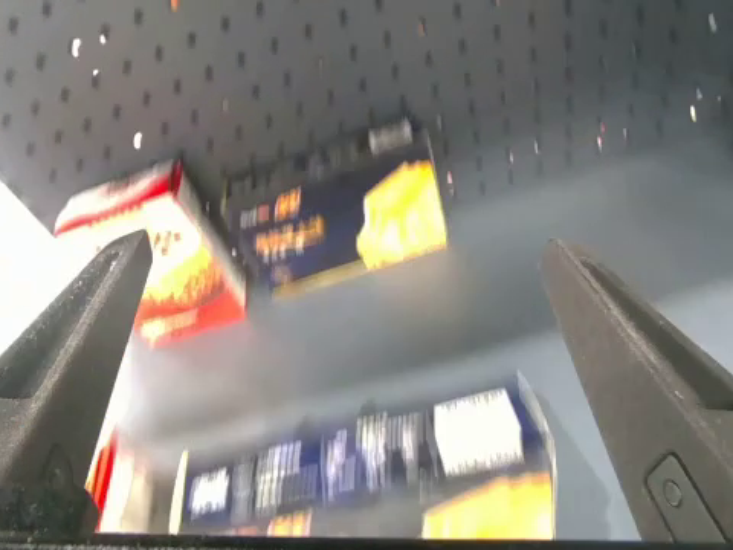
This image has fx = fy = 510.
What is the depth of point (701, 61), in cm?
33.2
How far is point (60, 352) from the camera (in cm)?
8.3
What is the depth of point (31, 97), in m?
0.299
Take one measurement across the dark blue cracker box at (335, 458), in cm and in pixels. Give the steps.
Actual size ≈ 25.0 cm
Edges: (182, 458), (553, 458)
Apparent size = 553 − 182 = 371 px
